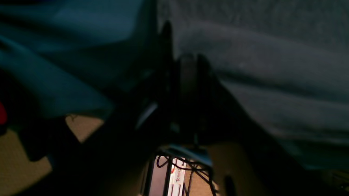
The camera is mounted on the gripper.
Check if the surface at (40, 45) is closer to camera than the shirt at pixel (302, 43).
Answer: Yes
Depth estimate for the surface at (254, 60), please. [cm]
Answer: Roughly 15.4 cm
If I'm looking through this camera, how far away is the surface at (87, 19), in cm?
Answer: Roughly 14.8 cm
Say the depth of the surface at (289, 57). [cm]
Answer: Roughly 16.1 cm
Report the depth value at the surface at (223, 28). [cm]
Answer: Roughly 15.4 cm
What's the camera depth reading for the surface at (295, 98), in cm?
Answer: Roughly 16.1 cm
